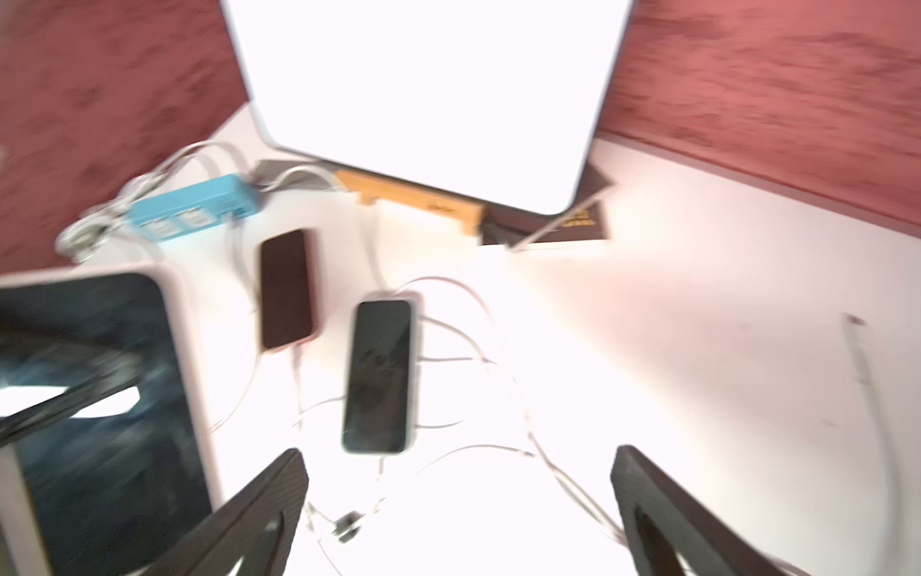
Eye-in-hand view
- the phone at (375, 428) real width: 7.1 centimeters
